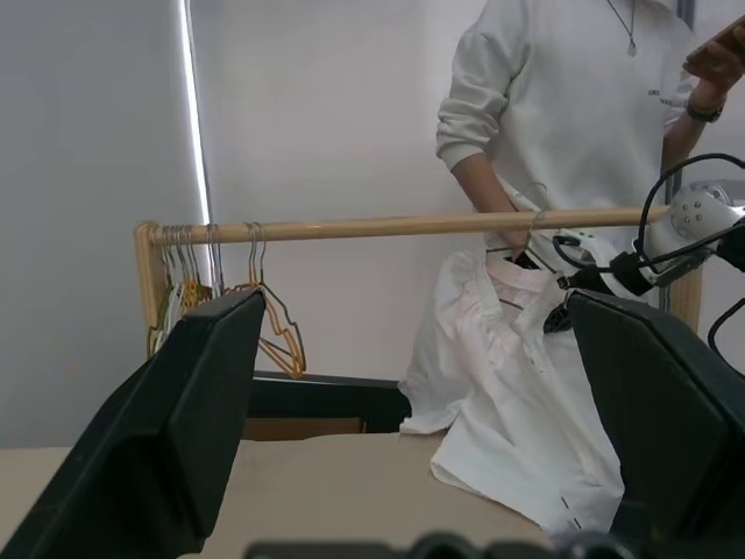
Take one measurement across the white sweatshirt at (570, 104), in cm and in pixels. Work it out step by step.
True size ≈ 46.6 cm
Endpoints: (441, 104), (683, 104)
Size in the image = 683 - 441 = 242 px
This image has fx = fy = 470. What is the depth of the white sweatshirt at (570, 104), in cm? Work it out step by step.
Distance from the camera = focal length × true size / size in the image = 470 × 46.6 / 242 = 90.5 cm
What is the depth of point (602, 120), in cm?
85.0
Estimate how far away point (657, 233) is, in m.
0.468
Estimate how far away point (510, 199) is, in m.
0.862
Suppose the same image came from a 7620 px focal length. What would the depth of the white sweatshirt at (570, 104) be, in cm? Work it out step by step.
Distance from the camera = focal length × true size / size in the image = 7620 × 46.6 / 242 = 1467.3 cm
